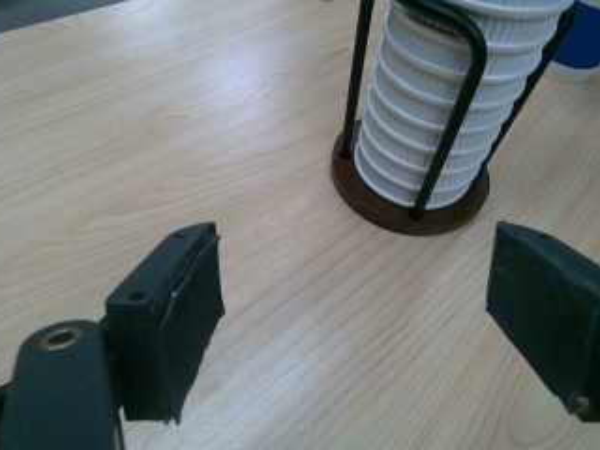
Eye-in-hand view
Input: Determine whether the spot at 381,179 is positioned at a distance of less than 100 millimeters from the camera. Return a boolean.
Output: false
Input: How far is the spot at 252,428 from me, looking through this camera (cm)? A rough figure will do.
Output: I'd say 18 centimeters.
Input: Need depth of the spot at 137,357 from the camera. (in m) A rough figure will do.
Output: I'd say 0.07 meters.
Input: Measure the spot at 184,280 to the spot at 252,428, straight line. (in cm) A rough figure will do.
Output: About 13 centimeters, straight-line.
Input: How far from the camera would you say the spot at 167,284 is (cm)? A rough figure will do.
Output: About 7 centimeters.
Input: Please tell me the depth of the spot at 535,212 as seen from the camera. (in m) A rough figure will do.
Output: That's 0.27 meters.
